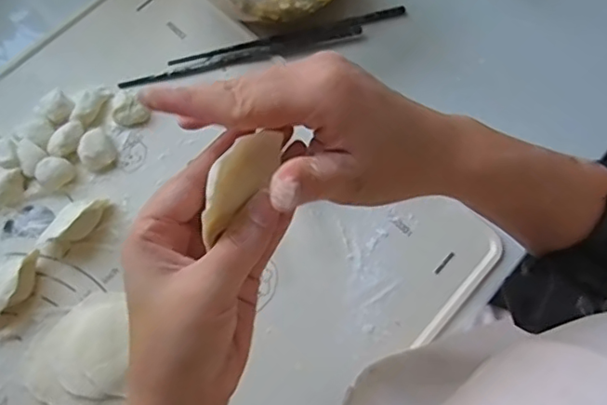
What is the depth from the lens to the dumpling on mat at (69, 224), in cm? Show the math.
Edge pixels: (39, 253), (109, 201)
Physical size across the view: about 7.3 cm
Size in the image = sqrt((109 - 39)^2 + (253 - 201)^2) = 87 px
Focal length: about 570 px
Depth = focal length * physical size / size in the image = 570 * 7.3 / 87 = 47.8 cm
